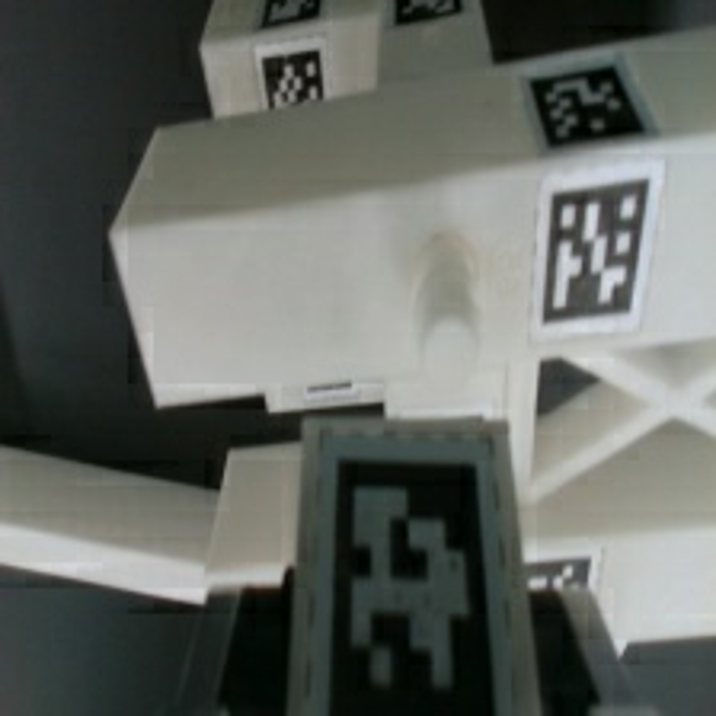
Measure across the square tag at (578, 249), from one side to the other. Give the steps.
Real size ~ 2.4 cm
Opposite edges: (539, 247), (650, 254)
Size in pixels = sqrt((650 - 539)**2 + (254 - 247)**2) = 111 px
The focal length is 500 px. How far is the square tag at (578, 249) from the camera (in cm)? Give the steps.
Distance from the camera = focal length * real size / size in pixels = 500 * 2.4 / 111 = 10.8 cm
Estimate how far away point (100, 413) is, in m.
0.274
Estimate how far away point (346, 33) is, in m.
0.164
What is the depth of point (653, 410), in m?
0.132
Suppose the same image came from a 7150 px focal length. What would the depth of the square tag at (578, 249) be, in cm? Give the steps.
Distance from the camera = focal length * real size / size in pixels = 7150 * 2.4 / 111 = 154.6 cm
